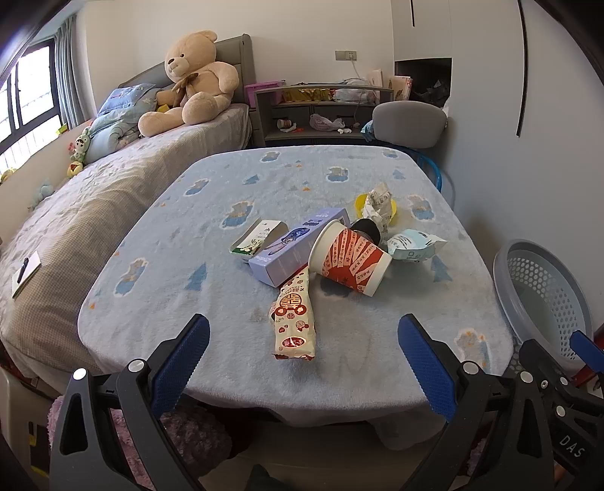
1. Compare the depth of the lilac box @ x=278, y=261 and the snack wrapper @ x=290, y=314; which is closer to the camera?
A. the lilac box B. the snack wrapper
B. the snack wrapper
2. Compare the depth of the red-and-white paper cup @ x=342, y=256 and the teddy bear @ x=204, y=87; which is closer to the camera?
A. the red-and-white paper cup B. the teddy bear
A. the red-and-white paper cup
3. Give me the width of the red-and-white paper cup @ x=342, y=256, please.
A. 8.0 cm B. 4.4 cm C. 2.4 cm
A. 8.0 cm
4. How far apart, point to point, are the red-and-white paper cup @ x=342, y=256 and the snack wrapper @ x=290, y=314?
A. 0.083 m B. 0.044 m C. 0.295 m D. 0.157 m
A. 0.083 m
